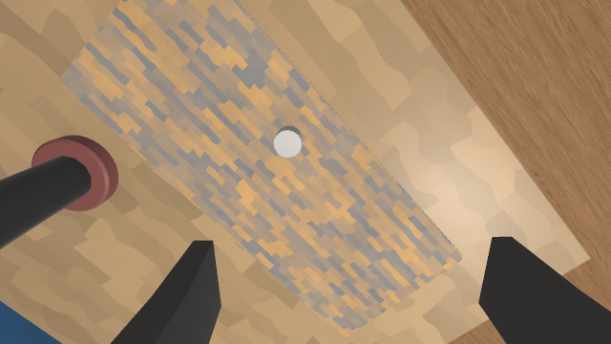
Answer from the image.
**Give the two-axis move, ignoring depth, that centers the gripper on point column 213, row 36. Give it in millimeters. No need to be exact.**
left 110; up 76

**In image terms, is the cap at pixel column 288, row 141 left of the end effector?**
yes

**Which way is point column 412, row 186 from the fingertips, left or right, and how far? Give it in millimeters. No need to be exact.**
right 116

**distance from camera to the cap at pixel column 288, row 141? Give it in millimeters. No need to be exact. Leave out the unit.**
356

